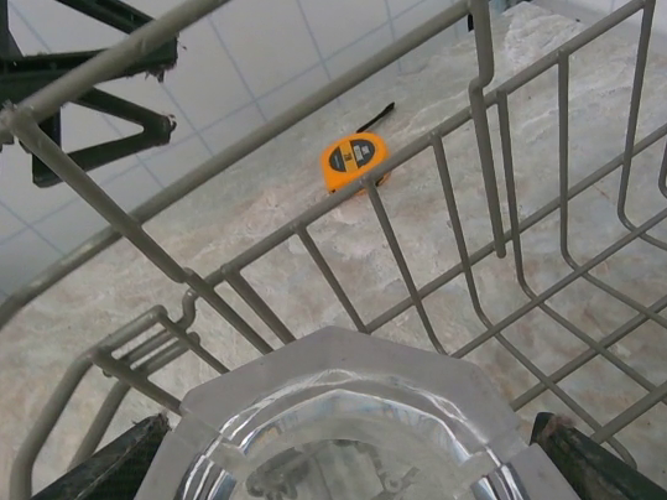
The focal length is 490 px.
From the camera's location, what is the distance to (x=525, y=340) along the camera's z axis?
0.922ft

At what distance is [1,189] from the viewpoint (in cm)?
47.3

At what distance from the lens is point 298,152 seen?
0.476 metres

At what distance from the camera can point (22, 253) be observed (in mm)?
520

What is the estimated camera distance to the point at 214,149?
21.26 inches

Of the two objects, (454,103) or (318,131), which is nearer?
(454,103)

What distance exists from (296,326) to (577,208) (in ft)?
0.689

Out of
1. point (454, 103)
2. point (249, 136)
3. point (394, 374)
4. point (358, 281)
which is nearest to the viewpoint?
point (394, 374)

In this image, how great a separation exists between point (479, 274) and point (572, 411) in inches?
4.11

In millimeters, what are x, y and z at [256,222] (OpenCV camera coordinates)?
(-68, -24, 432)

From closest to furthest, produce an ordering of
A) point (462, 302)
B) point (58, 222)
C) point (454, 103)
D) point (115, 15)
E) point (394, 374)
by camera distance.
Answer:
point (394, 374), point (115, 15), point (462, 302), point (454, 103), point (58, 222)

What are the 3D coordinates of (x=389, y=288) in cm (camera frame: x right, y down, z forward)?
(3.9, 2.7, 33.8)

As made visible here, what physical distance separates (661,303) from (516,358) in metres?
0.081

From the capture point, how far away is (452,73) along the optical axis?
0.474 meters

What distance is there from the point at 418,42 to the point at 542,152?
0.876 feet

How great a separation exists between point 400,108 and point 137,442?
1.415 feet

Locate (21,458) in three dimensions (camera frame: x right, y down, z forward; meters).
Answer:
(-0.097, 0.065, 0.147)

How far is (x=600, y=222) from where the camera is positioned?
1.031 feet

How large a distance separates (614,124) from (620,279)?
0.142m

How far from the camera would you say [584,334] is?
0.855 ft

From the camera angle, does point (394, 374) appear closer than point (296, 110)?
Yes

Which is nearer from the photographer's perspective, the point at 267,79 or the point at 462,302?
the point at 462,302

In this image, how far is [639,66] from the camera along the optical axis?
0.667ft
